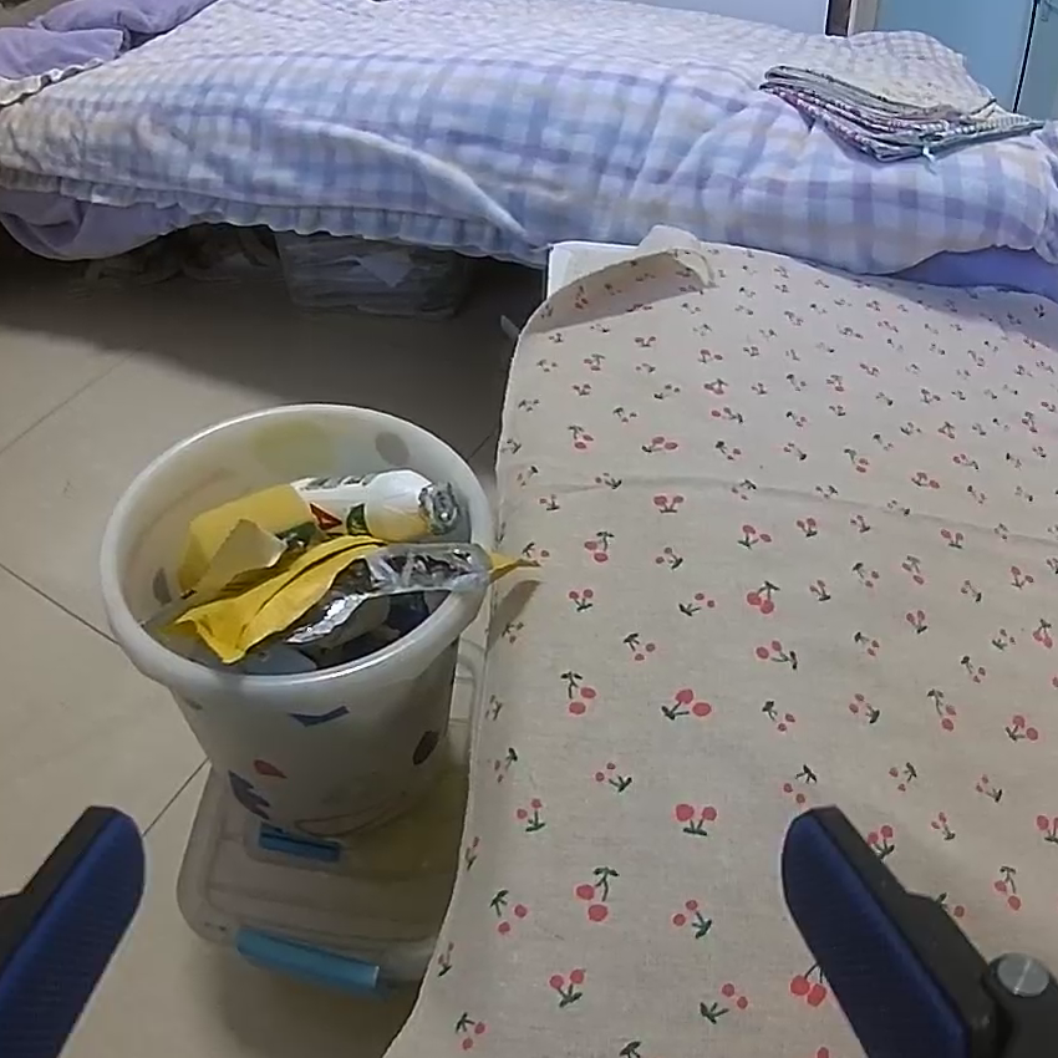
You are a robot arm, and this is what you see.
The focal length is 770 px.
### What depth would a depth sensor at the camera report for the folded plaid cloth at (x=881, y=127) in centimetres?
47.7 centimetres

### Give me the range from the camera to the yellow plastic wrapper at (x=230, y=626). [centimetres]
29.7 centimetres

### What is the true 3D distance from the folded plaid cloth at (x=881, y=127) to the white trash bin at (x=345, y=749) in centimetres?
62.8 centimetres

